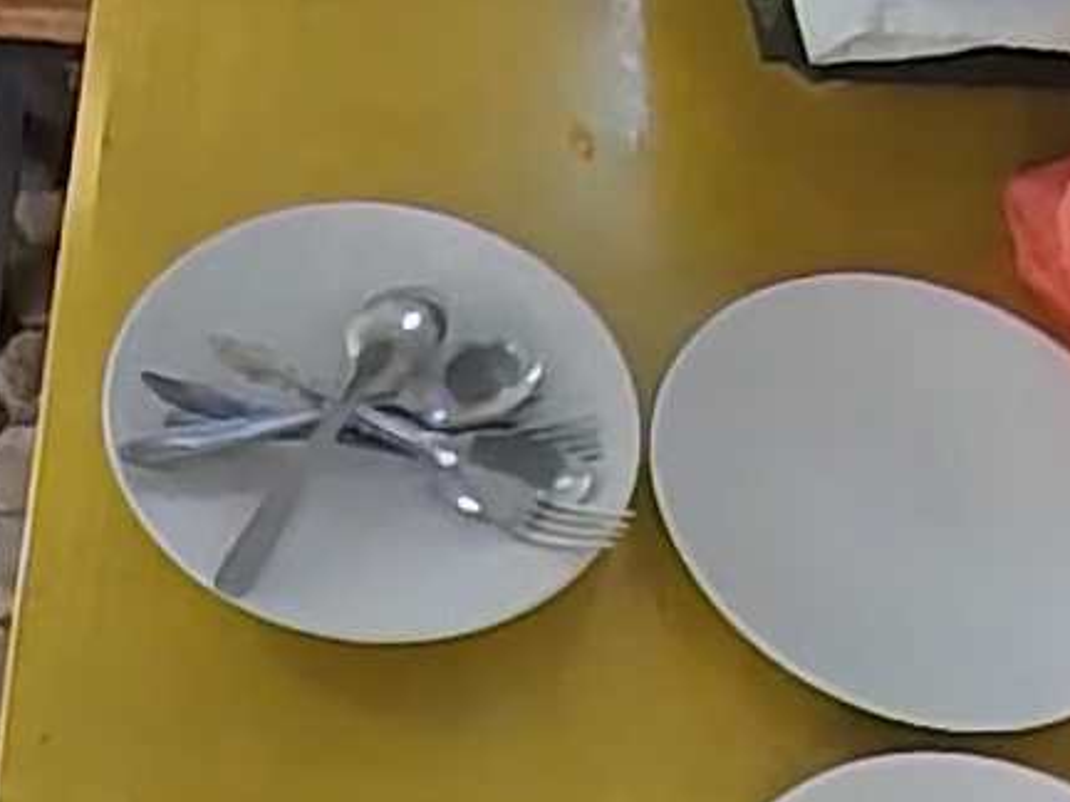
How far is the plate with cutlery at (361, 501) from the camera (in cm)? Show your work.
Edge pixels: (99, 416), (643, 419)
Physical span ≈ 21.4 cm
Apparent span = √((643 - 99)² + (419 - 416)²) = 544 px
Focal length ≈ 1740 px
Depth = focal length × physical span / apparent span = 1740 × 21.4 / 544 = 68.4 cm
